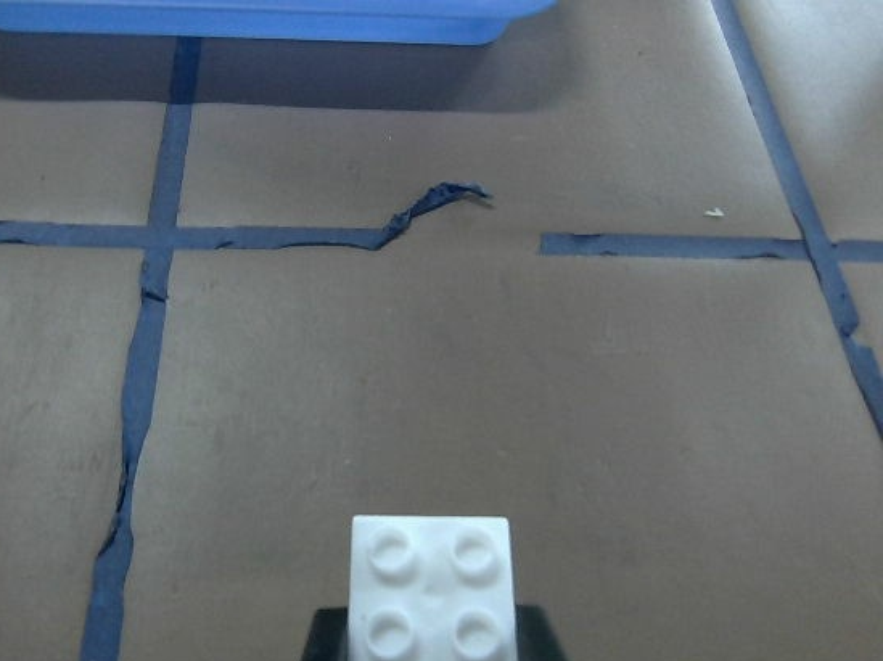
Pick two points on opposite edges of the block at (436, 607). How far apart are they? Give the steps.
Real span ≈ 3.1 cm
Endpoints: (349, 607), (513, 607)
Span in pixels = 513 − 349 = 164 px
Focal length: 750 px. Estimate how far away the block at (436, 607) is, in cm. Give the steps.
Distance from the camera = focal length × real span / span in pixels = 750 × 3.1 / 164 = 14.2 cm
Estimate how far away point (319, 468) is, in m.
0.225
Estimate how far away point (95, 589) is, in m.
0.205
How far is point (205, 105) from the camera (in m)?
0.294
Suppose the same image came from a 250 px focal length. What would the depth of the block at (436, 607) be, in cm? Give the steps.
Distance from the camera = focal length × real span / span in pixels = 250 × 3.1 / 164 = 4.7 cm
